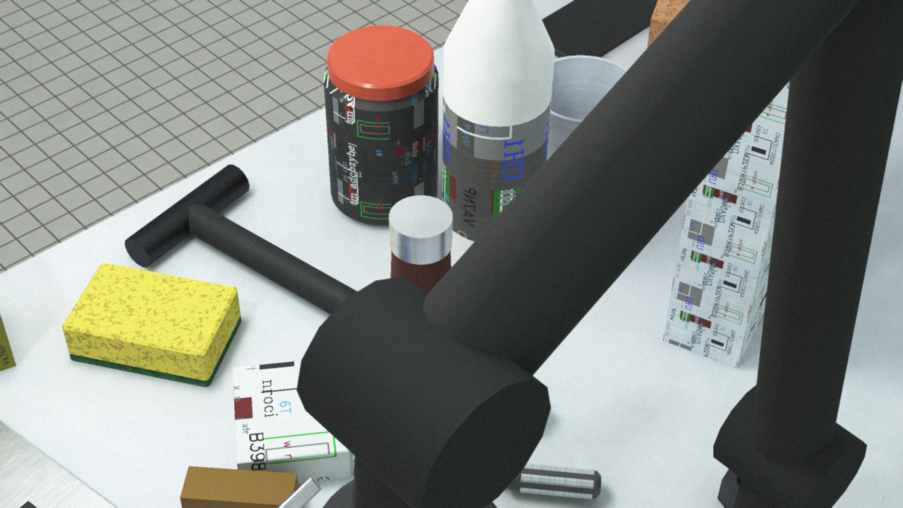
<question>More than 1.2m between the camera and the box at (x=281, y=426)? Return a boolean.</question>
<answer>false</answer>
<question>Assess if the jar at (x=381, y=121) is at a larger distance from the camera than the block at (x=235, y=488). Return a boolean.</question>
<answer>true</answer>
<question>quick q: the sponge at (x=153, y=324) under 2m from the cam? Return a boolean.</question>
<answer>true</answer>
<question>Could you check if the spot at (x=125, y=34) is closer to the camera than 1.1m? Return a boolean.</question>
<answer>false</answer>
